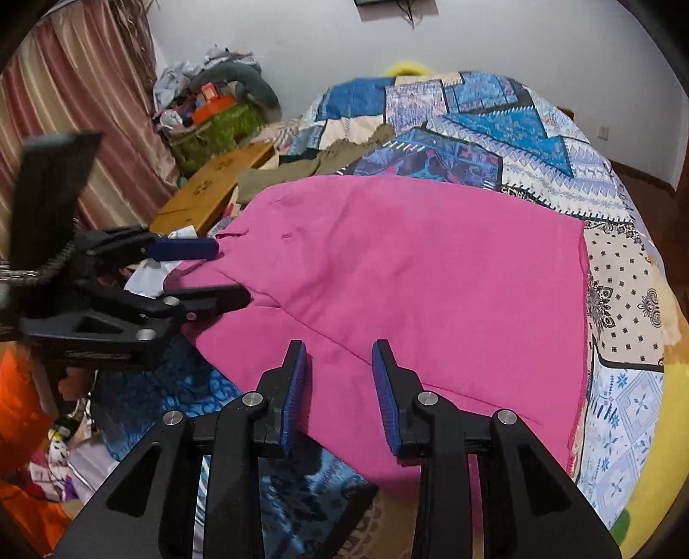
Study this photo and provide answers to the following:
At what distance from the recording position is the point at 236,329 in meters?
0.143

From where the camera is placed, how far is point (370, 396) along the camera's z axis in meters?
0.109

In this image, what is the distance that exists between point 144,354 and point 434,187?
22.8 cm

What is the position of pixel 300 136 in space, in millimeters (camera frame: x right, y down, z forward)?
(-99, -404, 634)

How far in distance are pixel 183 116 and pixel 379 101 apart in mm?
1523

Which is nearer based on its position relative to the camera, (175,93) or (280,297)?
(280,297)

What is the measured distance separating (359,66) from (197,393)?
167.0cm

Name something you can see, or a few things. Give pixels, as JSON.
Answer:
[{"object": "curtain", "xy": [86, 95]}]

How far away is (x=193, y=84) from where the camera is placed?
1191 millimetres

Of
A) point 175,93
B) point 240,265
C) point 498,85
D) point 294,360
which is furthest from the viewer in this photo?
point 175,93

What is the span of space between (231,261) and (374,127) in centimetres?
58.6

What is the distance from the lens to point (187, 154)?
145.1cm

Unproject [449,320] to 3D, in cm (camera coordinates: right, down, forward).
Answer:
(6.0, 1.8, 13.3)

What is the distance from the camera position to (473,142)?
31.2cm

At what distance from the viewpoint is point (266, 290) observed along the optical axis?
16.3 centimetres

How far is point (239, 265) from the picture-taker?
0.190 metres

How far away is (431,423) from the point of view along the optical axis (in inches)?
2.63

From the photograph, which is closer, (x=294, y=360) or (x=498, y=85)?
(x=294, y=360)
